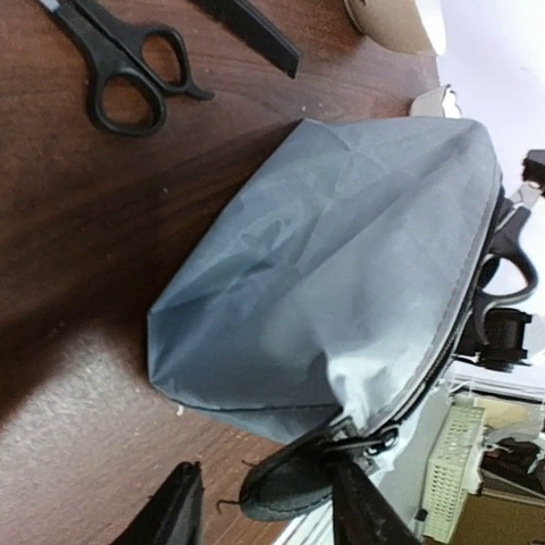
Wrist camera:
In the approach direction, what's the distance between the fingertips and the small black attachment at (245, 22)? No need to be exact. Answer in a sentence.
Along where the gripper points, the separation between its tips and the small black attachment at (245, 22) is 14 centimetres.
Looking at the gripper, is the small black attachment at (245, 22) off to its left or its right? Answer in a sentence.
With respect to the fingers, the small black attachment at (245, 22) is located on the left.
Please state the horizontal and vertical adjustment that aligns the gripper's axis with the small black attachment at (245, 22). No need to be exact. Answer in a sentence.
The alignment correction needed for the small black attachment at (245, 22) in gripper coordinates is 1 centimetre left and 14 centimetres up.
